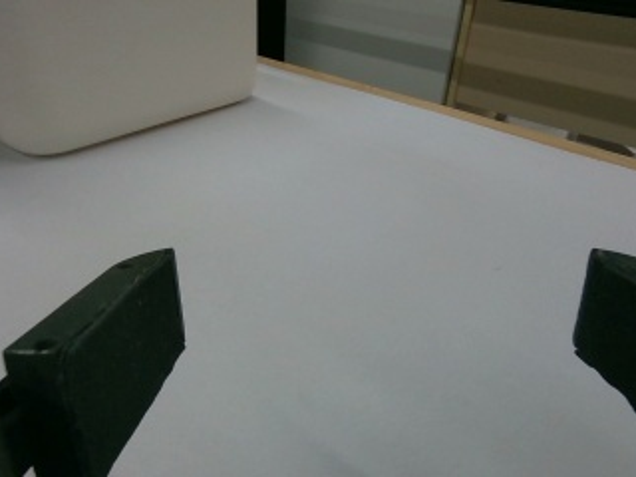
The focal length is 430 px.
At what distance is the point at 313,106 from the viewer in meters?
0.464

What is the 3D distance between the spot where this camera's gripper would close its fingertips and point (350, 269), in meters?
0.128

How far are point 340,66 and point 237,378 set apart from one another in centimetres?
168.2

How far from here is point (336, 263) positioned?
0.799ft

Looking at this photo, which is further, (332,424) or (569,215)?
(569,215)

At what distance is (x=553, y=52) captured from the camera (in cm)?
121.6

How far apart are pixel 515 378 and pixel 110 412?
0.544 ft

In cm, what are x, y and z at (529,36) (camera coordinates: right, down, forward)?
(62.6, -59.7, 124.0)

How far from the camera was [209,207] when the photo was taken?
0.944 feet

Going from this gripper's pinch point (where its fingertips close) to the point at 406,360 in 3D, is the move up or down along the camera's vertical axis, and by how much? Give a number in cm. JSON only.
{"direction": "down", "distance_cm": 4.7}

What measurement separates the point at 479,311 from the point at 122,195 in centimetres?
23.7

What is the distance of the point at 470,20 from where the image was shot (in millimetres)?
1324

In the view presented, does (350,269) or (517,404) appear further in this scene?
(350,269)

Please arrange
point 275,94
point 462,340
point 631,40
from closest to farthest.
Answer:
point 462,340, point 275,94, point 631,40

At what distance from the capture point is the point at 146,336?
7.9 cm

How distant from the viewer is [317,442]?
0.157 meters

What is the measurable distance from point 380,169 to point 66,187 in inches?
8.87

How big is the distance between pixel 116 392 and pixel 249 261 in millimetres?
172

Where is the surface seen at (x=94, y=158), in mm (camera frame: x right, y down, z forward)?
(-172, -62, 341)

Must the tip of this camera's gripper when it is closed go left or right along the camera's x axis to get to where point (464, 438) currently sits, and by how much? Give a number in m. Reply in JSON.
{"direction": "right", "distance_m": 0.040}

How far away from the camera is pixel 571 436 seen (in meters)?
0.159

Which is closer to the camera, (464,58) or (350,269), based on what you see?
(350,269)

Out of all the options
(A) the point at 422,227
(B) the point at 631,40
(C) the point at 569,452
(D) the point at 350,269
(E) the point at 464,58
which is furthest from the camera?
(E) the point at 464,58

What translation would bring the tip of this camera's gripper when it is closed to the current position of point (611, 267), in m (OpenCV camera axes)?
(0.044, -0.001, -0.029)

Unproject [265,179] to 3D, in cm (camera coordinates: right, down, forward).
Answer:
(-3.8, -4.3, 32.2)

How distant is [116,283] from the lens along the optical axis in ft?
0.252

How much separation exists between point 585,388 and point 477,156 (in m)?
0.241
